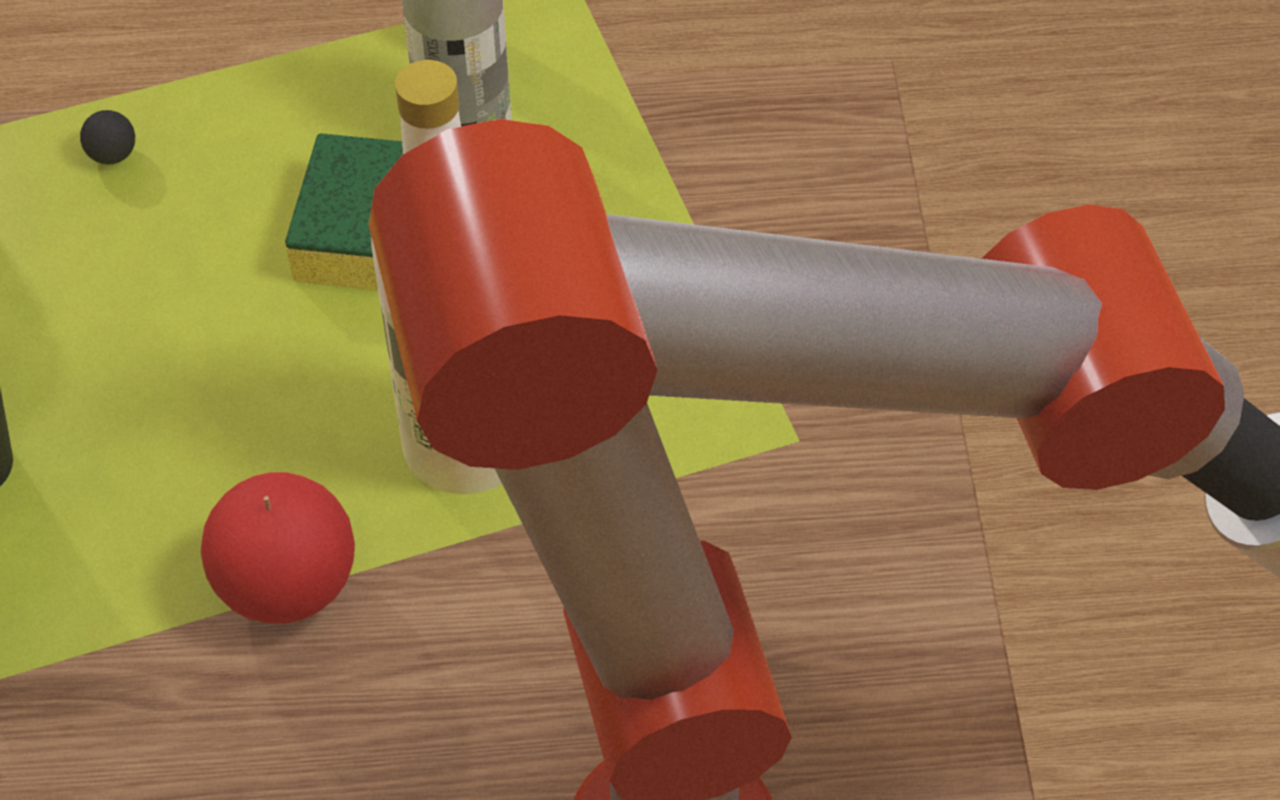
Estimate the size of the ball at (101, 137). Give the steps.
True size ≈ 3.4 cm
Endpoints: (80, 137), (135, 137)
Apparent size = 135 - 80 = 55 px
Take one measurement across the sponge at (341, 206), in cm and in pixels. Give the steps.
True size ≈ 9.8 cm
Endpoints: (327, 284), (354, 137)
Apparent size = √((354 - 327)² + (284 - 137)²) = 149 px
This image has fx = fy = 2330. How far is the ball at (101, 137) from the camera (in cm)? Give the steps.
Distance = focal length · true size / apparent size = 2330 · 3.4 / 55 = 144.0 cm
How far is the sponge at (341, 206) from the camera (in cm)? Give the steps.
Distance = focal length · true size / apparent size = 2330 · 9.8 / 149 = 153.2 cm
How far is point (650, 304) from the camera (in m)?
0.815
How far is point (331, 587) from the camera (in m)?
1.268
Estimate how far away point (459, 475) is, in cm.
133.8
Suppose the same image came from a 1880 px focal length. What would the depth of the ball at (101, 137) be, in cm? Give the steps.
Distance = focal length · true size / apparent size = 1880 · 3.4 / 55 = 116.2 cm
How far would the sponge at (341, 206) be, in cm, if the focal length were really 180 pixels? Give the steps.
Distance = focal length · true size / apparent size = 180 · 9.8 / 149 = 11.8 cm
